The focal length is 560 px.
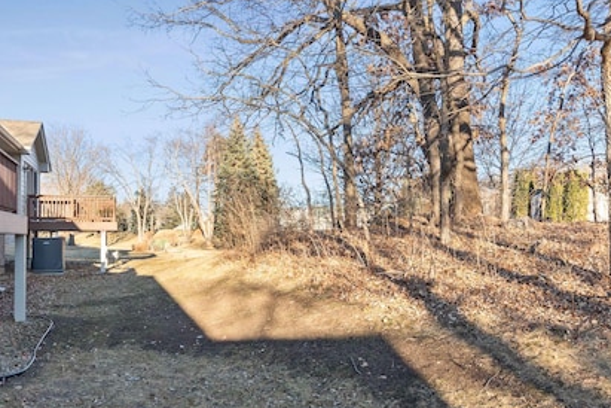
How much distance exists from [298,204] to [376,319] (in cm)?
709

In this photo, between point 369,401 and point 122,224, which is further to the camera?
point 122,224

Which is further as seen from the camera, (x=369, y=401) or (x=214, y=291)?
(x=214, y=291)

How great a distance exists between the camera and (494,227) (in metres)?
12.6

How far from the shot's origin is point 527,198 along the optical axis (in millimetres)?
24936

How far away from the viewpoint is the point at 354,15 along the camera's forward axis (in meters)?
12.6

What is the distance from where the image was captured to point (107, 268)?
19779 mm

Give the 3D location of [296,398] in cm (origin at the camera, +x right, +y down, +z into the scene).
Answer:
(-9, 196, 558)

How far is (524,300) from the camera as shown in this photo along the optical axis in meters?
7.38

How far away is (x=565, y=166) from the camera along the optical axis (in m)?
19.2

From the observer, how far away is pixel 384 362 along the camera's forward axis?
6260mm

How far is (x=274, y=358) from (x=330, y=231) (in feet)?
23.4

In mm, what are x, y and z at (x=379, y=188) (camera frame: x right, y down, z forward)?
(1635, -331, 12713)

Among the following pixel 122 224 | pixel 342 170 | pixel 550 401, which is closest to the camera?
pixel 550 401

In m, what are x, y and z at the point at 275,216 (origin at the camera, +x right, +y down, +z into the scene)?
(-0.77, 0.34, 14.47)

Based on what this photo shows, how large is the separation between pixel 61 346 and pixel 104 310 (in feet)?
10.0

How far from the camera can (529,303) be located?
285 inches

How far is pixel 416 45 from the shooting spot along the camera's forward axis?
1316 centimetres

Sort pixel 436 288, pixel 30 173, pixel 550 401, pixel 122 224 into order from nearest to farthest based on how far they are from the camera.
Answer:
pixel 550 401, pixel 436 288, pixel 30 173, pixel 122 224

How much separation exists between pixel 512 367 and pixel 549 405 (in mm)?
826

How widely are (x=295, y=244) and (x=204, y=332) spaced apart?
472 cm

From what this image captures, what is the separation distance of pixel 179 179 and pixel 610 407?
123 feet

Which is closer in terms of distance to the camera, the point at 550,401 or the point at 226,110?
the point at 550,401
